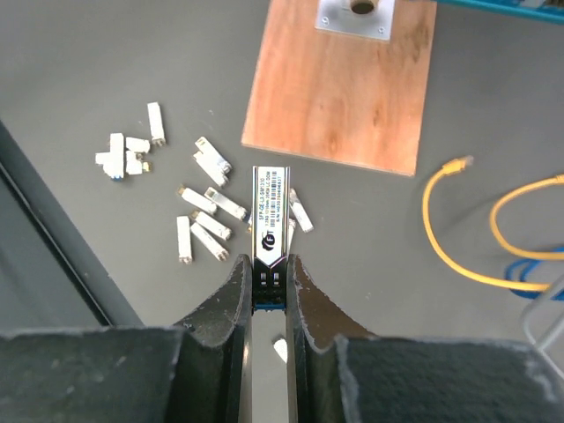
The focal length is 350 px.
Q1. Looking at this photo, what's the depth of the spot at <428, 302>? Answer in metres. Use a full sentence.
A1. The distance between the camera and the spot at <428, 302> comes out to 0.425 m.

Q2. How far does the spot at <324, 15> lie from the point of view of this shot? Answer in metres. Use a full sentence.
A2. The z-distance from the camera to the spot at <324, 15> is 0.453 m.

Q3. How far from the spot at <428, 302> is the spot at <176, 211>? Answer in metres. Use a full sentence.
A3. distance from the spot at <176, 211> to the spot at <428, 302> is roughly 0.334 m

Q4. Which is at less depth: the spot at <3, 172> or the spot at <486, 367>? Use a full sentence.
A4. Comparing how far the spot at <3, 172> and the spot at <486, 367> are from the camera, the nearer is the spot at <486, 367>.

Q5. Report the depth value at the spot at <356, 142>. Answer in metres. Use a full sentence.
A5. From the lens, the spot at <356, 142> is about 0.436 m away.

